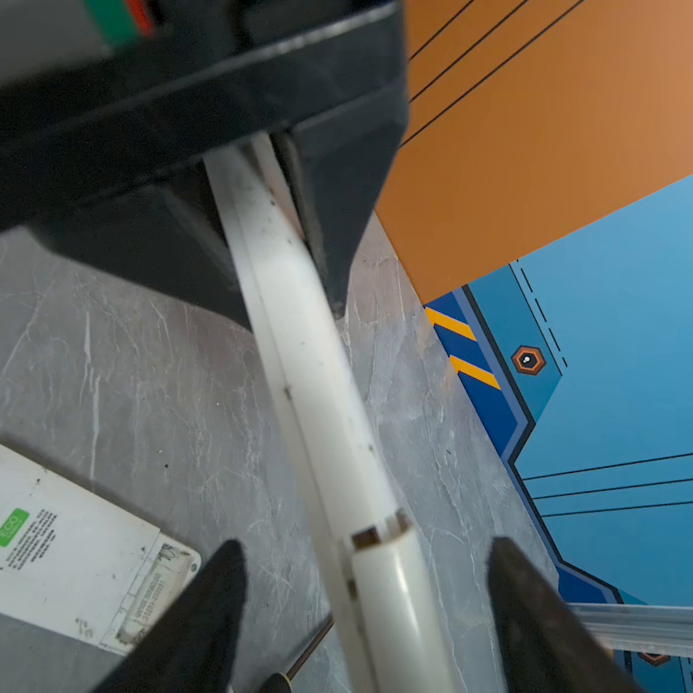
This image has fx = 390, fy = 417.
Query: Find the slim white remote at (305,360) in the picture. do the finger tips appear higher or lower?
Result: lower
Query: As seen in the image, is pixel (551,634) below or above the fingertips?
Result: below
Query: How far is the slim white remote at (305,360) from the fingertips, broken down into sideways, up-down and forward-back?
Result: 11mm left, then 50mm up, then 3mm forward
